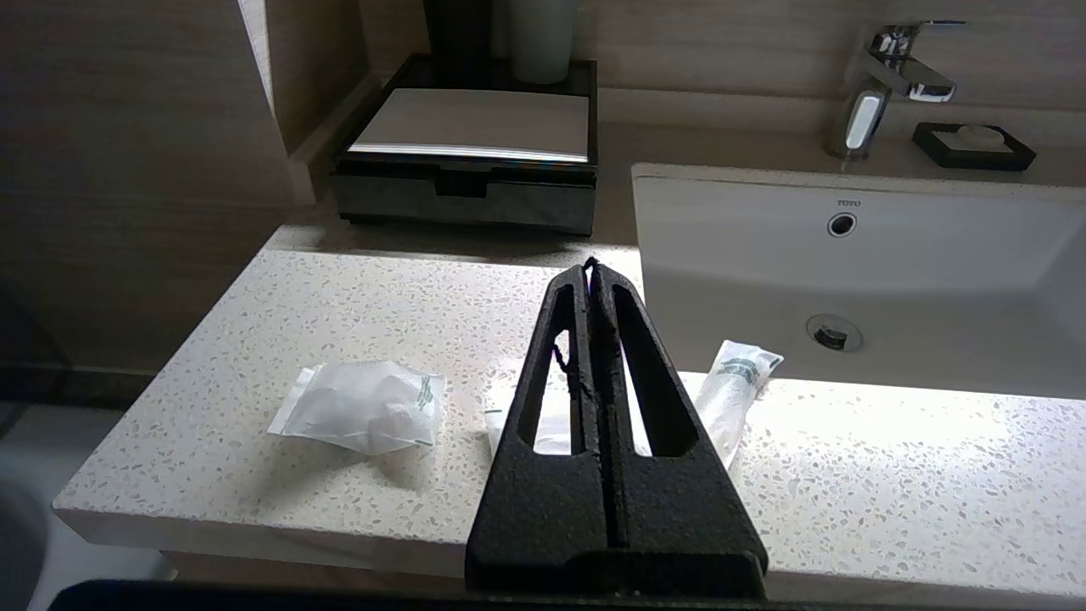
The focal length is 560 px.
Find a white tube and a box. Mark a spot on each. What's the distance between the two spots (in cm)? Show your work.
White tube: pixel (731, 393), depth ≈ 33.7 cm
Box: pixel (467, 161), depth ≈ 44.9 cm
Offset in the image plane ≈ 24.5 cm
Depth offset = 44.9 - 33.7 = 11.2 cm
Total distance = √(offset in the image plane² + depth offset²) = √(24.5² + 11.2²) = 26.9 cm
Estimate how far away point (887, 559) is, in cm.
27.6
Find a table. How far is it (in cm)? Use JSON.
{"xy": [254, 323], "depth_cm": 40.8}
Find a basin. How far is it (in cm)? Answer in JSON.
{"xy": [892, 254], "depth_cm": 61.5}
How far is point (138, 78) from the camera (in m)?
0.451
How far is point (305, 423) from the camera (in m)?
0.310
